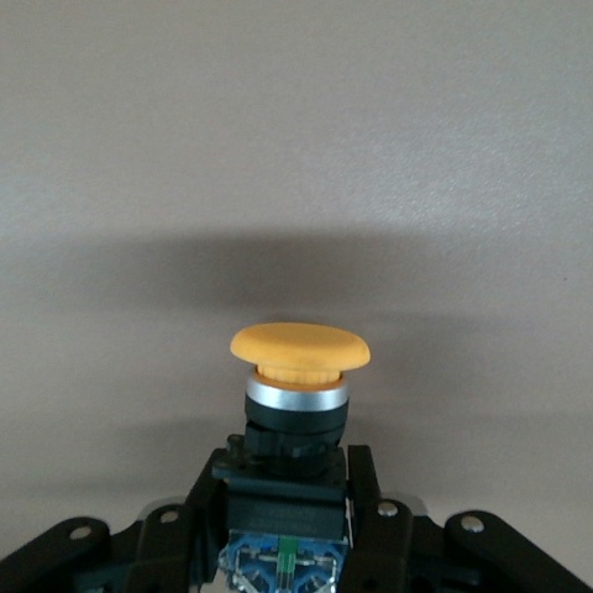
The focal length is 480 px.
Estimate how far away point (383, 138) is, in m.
0.168
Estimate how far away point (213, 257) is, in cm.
17.9
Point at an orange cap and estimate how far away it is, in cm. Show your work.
Location: (299, 346)
Edges: (230, 347), (370, 360)
Size in the image = √((370 − 230)² + (360 − 347)²) = 141 px
Actual size ≈ 4.1 cm
Distance = focal length × actual size / size in the image = 480 × 4.1 / 141 = 14.0 cm
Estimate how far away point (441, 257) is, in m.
0.173
